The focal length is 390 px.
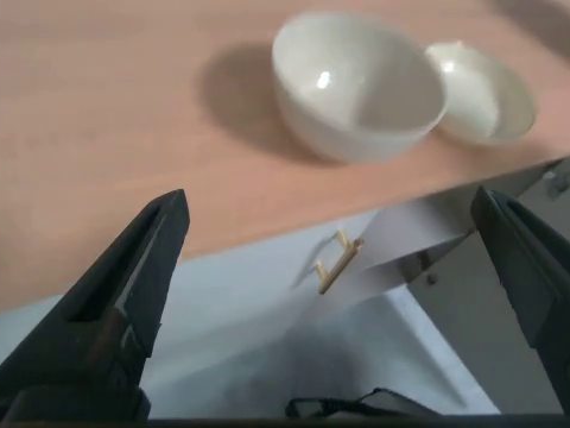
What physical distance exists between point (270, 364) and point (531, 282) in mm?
931

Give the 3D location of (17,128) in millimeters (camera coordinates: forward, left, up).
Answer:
(278, 187, 59)

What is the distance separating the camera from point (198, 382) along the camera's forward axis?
896 mm

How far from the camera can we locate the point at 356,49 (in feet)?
1.165

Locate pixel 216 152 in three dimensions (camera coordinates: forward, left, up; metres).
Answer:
(0.299, 0.052, 0.047)

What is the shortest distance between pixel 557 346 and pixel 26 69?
1.250 feet

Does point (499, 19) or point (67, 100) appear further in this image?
point (499, 19)

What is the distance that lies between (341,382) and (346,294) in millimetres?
229

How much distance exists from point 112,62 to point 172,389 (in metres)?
0.758

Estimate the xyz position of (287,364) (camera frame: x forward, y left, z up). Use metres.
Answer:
(0.965, -0.008, -0.377)

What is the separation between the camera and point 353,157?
0.295 meters

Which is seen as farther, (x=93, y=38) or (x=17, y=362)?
(x=93, y=38)

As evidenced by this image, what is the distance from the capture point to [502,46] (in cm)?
50.9

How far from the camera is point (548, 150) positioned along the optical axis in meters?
0.387

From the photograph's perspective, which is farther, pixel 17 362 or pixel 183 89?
pixel 183 89

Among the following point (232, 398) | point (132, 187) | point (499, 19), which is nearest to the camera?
point (132, 187)

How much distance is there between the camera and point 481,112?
1.313 feet

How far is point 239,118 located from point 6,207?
174 millimetres

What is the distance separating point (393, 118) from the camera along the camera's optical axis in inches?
13.37

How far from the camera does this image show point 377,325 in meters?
1.075

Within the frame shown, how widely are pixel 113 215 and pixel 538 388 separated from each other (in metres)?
0.897

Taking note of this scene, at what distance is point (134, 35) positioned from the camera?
0.367m

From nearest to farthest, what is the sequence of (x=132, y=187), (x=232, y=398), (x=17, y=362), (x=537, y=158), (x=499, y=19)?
1. (x=17, y=362)
2. (x=132, y=187)
3. (x=537, y=158)
4. (x=499, y=19)
5. (x=232, y=398)
